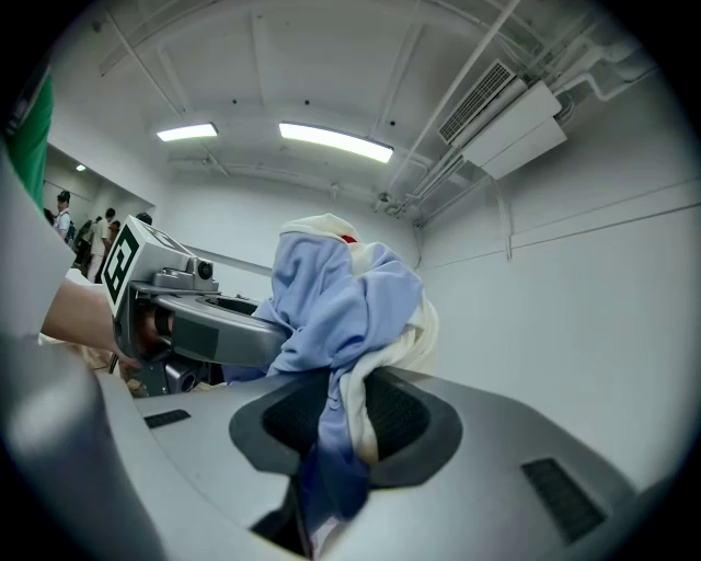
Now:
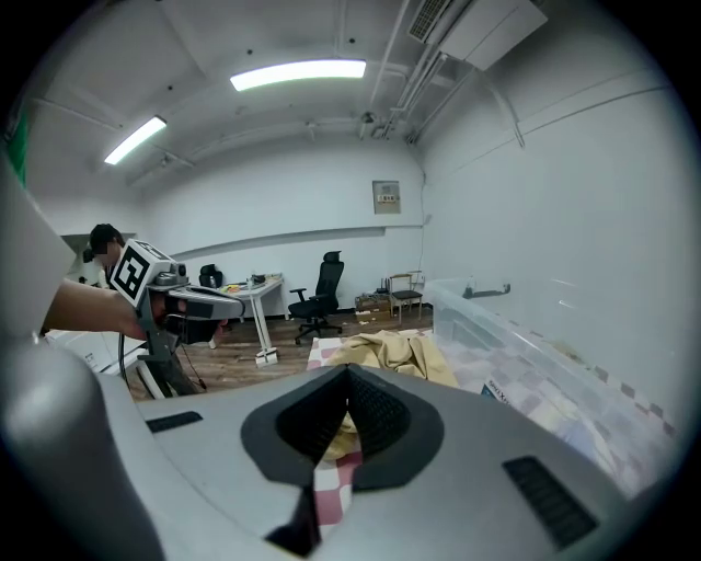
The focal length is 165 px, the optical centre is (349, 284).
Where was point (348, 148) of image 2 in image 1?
[361, 216]
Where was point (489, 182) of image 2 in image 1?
[470, 285]
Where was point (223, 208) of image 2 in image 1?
[237, 226]
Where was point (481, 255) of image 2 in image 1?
[446, 349]
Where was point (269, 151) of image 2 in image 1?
[295, 194]
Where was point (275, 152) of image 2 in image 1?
[299, 197]
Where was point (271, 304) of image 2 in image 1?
hidden
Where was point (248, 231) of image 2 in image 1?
[249, 255]
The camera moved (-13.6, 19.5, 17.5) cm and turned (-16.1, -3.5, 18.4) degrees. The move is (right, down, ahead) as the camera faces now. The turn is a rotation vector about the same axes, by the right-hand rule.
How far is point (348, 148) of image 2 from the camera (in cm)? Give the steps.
In image 1: (361, 216)
Lens distortion: too large to triangulate
Estimated depth ~ 221.8 cm
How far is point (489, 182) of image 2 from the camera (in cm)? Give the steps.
In image 1: (470, 285)
Lens distortion: too large to triangulate
Estimated depth ~ 125.4 cm
